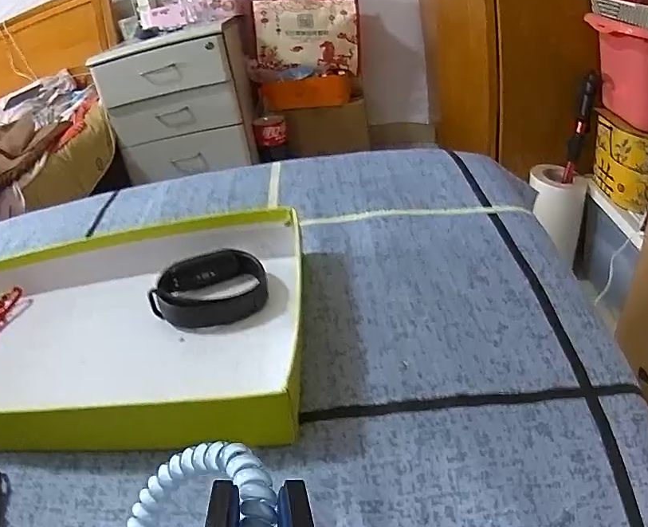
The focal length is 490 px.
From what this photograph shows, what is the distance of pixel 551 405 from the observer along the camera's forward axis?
19.2 cm

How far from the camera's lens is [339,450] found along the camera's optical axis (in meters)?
0.186

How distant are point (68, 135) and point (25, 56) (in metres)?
0.671

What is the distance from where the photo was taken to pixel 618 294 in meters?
0.856

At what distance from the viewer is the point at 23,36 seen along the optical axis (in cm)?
146.6

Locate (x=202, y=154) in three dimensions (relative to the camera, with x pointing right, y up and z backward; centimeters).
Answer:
(-34.8, 33.4, -140.8)

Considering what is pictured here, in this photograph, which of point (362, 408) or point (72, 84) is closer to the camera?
point (362, 408)

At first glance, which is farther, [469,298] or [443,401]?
[469,298]

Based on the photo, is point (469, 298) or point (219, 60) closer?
point (469, 298)

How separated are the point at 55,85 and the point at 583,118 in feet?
5.050

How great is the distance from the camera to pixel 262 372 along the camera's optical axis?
0.224 metres

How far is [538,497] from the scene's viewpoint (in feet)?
0.516

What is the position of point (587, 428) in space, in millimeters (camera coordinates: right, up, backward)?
(115, -63, -180)

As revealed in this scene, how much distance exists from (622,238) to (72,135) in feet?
4.417

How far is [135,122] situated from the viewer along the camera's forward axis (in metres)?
1.325

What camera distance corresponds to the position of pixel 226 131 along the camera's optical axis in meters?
1.375

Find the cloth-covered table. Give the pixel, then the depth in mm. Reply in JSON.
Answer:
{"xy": [457, 333], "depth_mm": 235}

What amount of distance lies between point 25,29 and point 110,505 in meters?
1.918

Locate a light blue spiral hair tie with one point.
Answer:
(163, 486)
